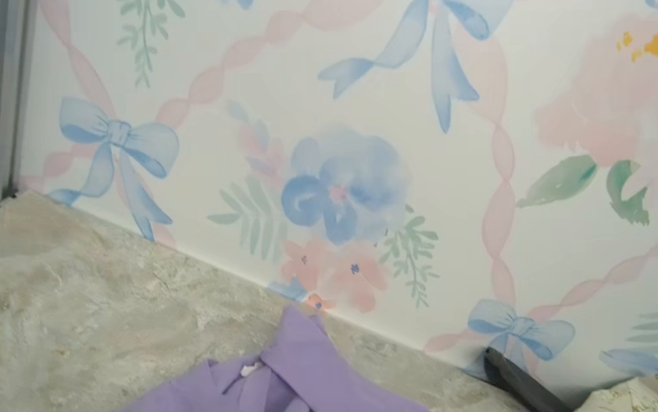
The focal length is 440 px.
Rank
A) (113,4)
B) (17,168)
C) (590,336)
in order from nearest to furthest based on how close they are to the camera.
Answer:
(113,4) < (17,168) < (590,336)

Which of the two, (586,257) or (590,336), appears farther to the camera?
(590,336)

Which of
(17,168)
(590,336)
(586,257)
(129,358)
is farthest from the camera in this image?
(590,336)

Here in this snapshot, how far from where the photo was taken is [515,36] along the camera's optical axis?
48.7 cm

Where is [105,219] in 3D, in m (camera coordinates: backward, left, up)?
(-0.544, 0.292, -0.017)

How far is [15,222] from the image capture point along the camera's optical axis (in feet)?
1.45

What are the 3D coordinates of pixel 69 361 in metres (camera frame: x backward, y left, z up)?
(-0.336, 0.216, -0.121)

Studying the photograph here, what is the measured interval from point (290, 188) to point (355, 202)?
0.08 m

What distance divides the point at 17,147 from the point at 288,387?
42.6 cm

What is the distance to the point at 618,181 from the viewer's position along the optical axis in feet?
1.77

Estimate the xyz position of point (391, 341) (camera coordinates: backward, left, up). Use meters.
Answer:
(-0.605, -0.084, -0.179)

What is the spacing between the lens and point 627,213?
554mm

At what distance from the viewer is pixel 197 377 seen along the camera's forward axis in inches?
13.55

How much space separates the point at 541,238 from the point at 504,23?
0.24 m

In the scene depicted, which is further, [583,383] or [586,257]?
[583,383]

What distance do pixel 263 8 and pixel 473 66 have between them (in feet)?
0.76

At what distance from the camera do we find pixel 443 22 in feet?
1.57

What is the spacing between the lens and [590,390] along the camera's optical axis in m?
0.64

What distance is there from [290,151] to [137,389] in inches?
11.48

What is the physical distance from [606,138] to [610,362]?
0.30m

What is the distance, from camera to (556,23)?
1.585 feet

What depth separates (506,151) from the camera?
20.73 inches
